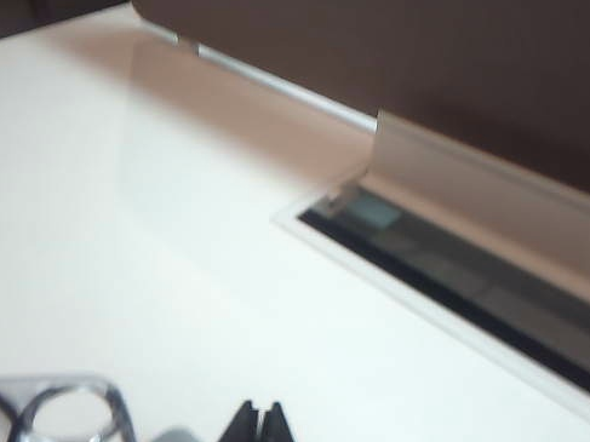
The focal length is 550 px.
Query: Does the camera see pixel (17, 212) from a shorter distance than pixel (68, 413)? (yes/no)
Result: no
Query: From where this photo was taken, how far away is pixel (557, 61)? Reply in plain English.
Result: Seen from the camera, pixel (557, 61) lies at a depth of 0.337 m.
Query: Calculate the distance from pixel (85, 40) to pixel (534, 164). Reply in plain English.
Result: The distance separating pixel (85, 40) and pixel (534, 164) is roughly 0.565 m.
Query: what is distance of pixel (85, 40) to the camera
Reply in plain English.
Result: The range from the camera to pixel (85, 40) is 0.700 m.
Query: distance from camera to pixel (270, 296)? Reply in plain English.
Result: The estimated depth of pixel (270, 296) from the camera is 0.359 m.
Query: From this vantage point, how far off is pixel (113, 309)? Reply in plain English.
Result: As far as I can tell, pixel (113, 309) is 0.355 m from the camera.
Query: In three-dimensional space, how far apart are pixel (113, 309) and pixel (557, 61)? Reply in plain English.
Result: distance from pixel (113, 309) to pixel (557, 61) is roughly 0.319 m
